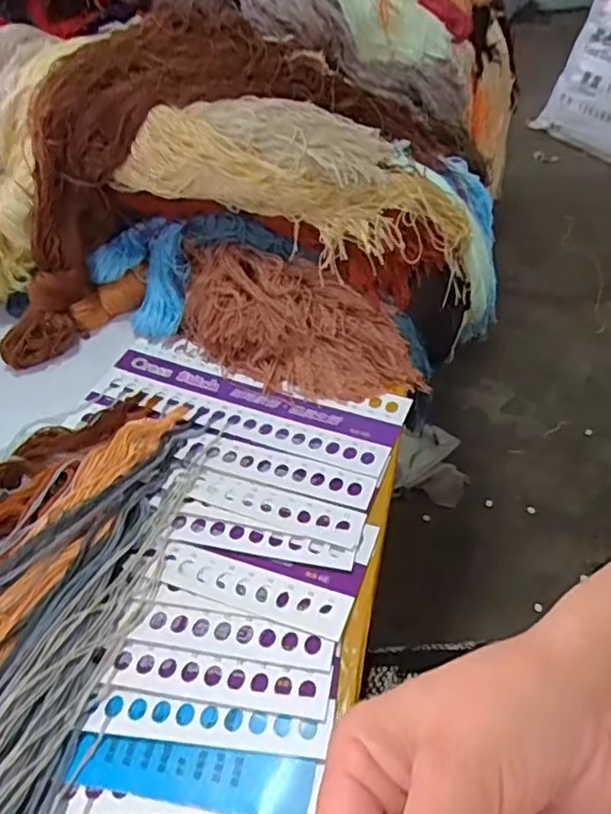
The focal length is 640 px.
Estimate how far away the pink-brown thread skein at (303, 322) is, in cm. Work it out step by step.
Opposite edges: (181, 327), (424, 379)
Real size ≈ 19.9 cm
Apparent size = √((424 - 181)² + (379 - 327)²) = 249 px
Distance from the camera = focal length × real size / apparent size = 640 × 19.9 / 249 = 51.1 cm
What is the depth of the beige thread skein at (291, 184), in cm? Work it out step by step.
Opposite edges: (143, 121), (465, 240)
Real size ≈ 27.1 cm
Apparent size = √((465 - 143)² + (240 - 121)²) = 343 px
Distance from the camera = focal length × real size / apparent size = 640 × 27.1 / 343 = 50.6 cm
